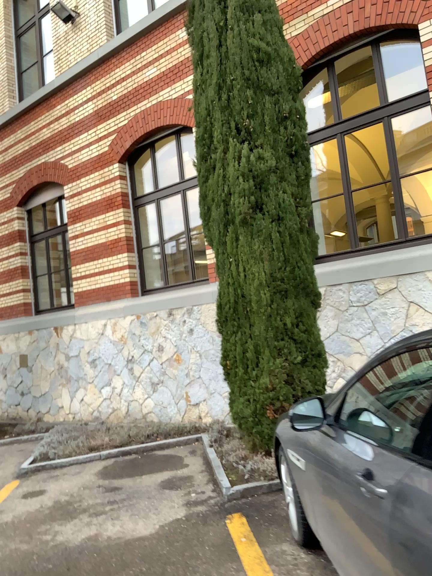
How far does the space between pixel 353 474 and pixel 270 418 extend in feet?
8.68

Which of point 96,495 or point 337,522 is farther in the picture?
point 96,495

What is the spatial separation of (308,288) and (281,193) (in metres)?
0.92

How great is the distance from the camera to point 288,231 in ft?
14.5

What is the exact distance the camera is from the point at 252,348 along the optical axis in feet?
14.6

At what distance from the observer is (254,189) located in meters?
4.48

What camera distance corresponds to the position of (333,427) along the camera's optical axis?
224 centimetres

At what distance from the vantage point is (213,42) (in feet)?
15.6

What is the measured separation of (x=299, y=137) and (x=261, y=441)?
2.93 m

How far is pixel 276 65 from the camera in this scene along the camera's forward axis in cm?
466

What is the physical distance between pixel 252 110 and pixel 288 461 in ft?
10.5

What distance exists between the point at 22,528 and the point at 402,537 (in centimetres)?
358

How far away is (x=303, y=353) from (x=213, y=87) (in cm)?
271

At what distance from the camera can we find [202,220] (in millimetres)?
4770

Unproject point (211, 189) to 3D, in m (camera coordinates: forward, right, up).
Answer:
(4.70, -0.03, 0.91)

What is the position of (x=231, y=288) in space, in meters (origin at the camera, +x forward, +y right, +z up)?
(4.61, 0.16, -0.06)

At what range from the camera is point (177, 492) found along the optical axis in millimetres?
4305

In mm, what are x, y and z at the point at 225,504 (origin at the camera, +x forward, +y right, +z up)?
(3895, 81, -1799)

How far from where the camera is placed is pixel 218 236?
15.3 feet
